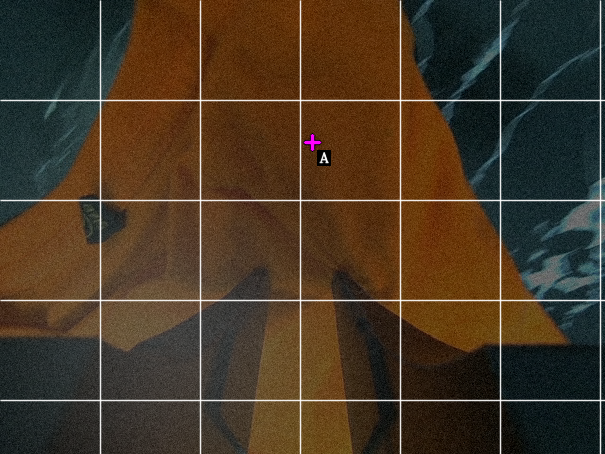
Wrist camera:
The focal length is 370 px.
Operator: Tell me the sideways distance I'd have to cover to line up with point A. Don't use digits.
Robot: four millimetres to the right
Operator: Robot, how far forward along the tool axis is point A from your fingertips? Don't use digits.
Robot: fourteen millimetres
